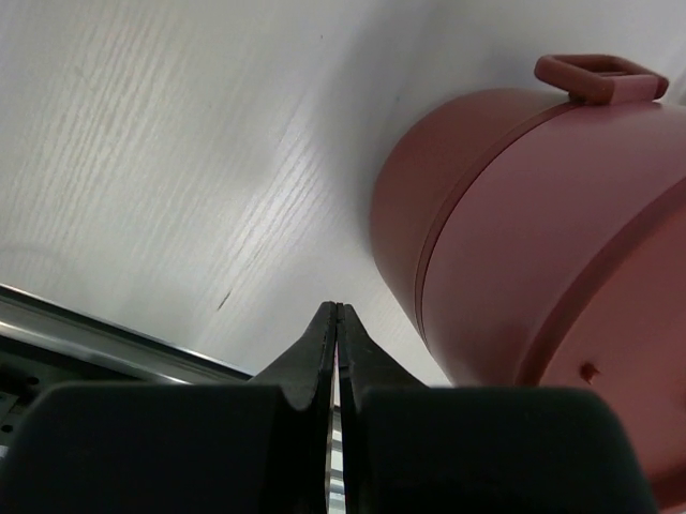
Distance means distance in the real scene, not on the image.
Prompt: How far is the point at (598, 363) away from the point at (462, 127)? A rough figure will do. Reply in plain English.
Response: Measured in 3D, the distance from the point at (598, 363) to the point at (462, 127) is 5in.

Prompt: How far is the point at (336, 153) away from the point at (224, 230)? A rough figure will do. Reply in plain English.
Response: Measured in 3D, the distance from the point at (336, 153) to the point at (224, 230) is 3in.

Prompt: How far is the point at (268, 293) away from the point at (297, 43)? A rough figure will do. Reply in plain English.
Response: Measured in 3D, the distance from the point at (268, 293) to the point at (297, 43) is 6in.

